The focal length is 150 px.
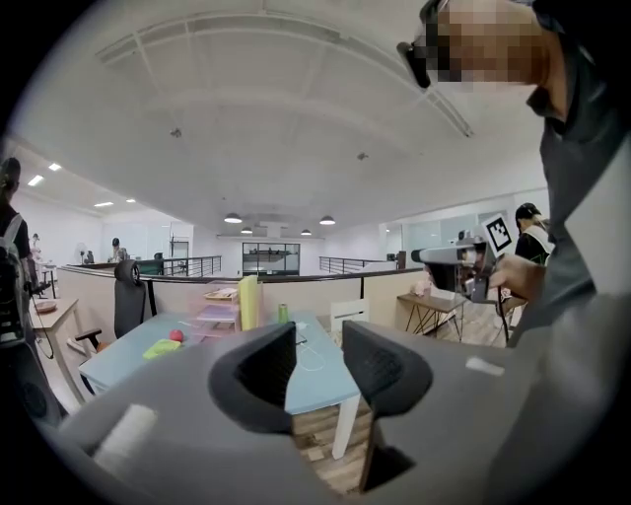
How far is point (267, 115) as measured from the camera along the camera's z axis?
201.2cm

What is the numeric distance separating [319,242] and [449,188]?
664.6cm

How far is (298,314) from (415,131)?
3.67 meters

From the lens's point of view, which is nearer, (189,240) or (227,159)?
(227,159)

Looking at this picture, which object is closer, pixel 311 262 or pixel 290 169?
pixel 290 169

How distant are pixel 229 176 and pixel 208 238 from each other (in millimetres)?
3635

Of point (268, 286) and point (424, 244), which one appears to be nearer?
point (268, 286)

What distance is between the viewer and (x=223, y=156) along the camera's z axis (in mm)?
2820

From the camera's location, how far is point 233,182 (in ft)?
13.08

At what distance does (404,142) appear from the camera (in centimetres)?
248.8

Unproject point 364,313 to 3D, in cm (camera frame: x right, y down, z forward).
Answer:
(40.1, 53.7, 115.2)

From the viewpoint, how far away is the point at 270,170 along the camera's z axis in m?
3.62

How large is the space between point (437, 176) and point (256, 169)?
430.9 centimetres

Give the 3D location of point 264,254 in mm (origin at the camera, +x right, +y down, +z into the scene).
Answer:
(-2799, 319, 7783)

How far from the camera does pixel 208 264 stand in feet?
18.73

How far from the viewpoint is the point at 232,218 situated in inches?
154.61

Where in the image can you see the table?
[129,356]

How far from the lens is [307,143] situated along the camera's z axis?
2.78m
